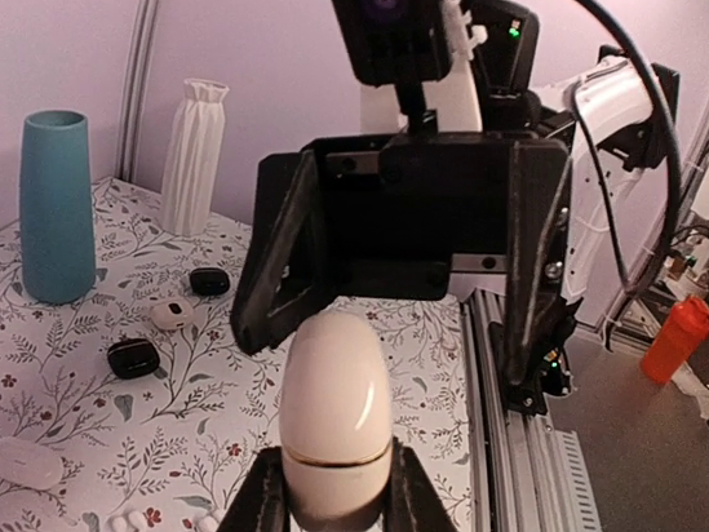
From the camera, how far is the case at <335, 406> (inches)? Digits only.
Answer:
2.9
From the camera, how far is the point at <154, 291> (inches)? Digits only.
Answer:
20.8
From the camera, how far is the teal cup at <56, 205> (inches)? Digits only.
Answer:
15.1
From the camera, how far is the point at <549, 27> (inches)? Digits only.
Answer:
23.0
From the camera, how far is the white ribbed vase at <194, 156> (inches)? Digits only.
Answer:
23.6
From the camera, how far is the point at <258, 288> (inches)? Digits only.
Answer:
4.9
